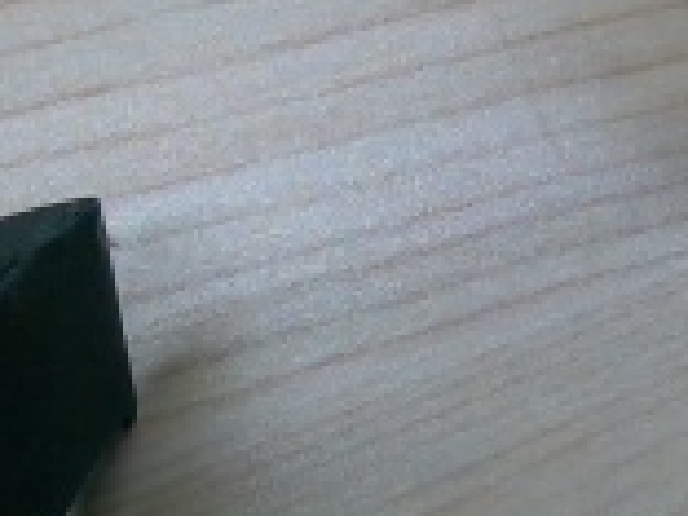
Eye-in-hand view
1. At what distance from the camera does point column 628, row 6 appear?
0.11 meters
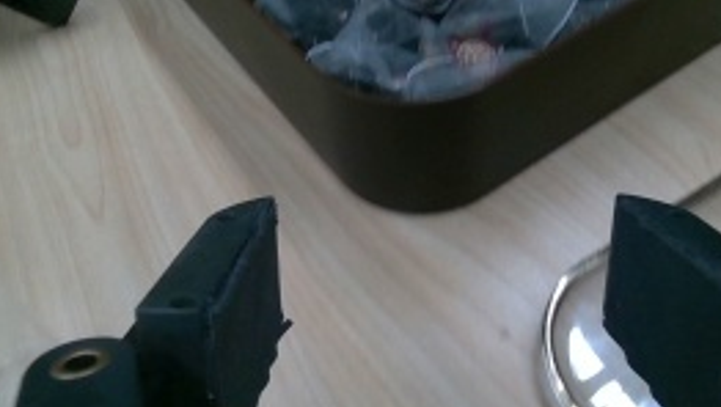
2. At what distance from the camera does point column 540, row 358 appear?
0.20 meters
